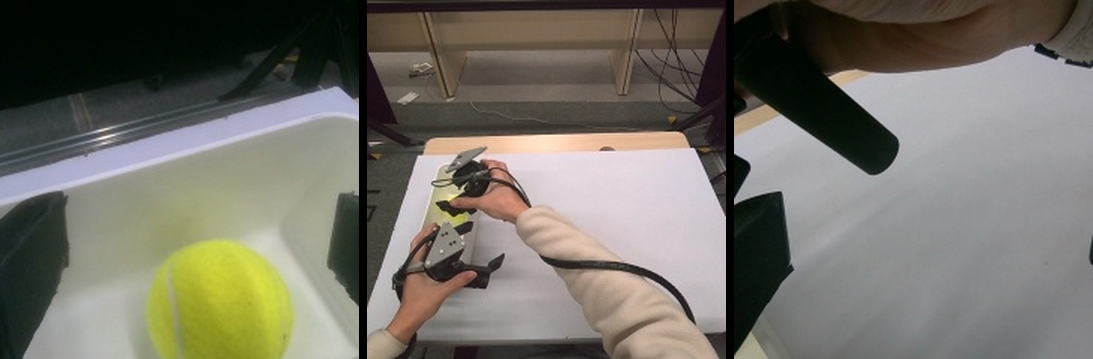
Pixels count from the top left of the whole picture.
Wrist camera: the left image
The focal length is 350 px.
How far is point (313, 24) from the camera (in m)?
1.187
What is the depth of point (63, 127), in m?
1.264
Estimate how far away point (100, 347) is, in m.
0.190
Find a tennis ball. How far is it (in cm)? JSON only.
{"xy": [221, 314], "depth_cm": 13.9}
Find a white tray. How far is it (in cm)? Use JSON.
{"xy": [204, 167], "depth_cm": 15.7}
